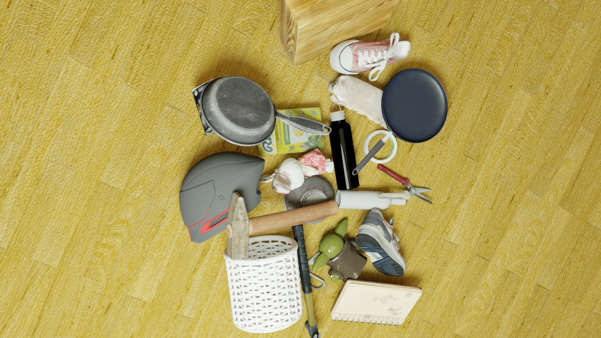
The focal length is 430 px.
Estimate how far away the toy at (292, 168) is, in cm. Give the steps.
Edge pixels: (261, 182), (321, 152)
Actual size across the line of sight ~ 17.4 cm
Size in the image = sqrt((321 - 261)**2 + (182 - 152)**2) = 67 px
Depth = focal length * actual size / size in the image = 430 * 17.4 / 67 = 111.7 cm
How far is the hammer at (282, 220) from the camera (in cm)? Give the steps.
Edge pixels: (229, 205), (336, 213)
Actual size across the line of sight ~ 26.3 cm
Size in the image = sqrt((336 - 229)**2 + (213 - 205)**2) = 107 px
Depth = focal length * actual size / size in the image = 430 * 26.3 / 107 = 105.7 cm
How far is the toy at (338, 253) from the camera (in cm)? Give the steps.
Edge pixels: (344, 219), (315, 271)
Actual size across the line of sight ~ 16.5 cm
Size in the image = sqrt((344 - 315)**2 + (271 - 219)**2) = 60 px
Depth = focal length * actual size / size in the image = 430 * 16.5 / 60 = 118.2 cm
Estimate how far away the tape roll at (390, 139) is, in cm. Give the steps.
Edge pixels: (362, 146), (397, 146)
Actual size across the line of sight ~ 9.8 cm
Size in the image = 397 - 362 = 35 px
Depth = focal length * actual size / size in the image = 430 * 9.8 / 35 = 120.4 cm
